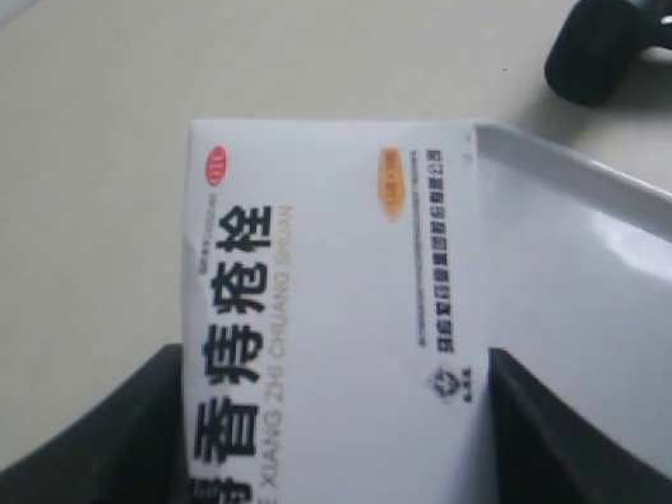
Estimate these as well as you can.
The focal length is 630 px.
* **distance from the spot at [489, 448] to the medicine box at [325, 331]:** 3.0cm
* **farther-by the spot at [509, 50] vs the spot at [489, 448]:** 28.1cm
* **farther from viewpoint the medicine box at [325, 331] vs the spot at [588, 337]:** The spot at [588, 337]
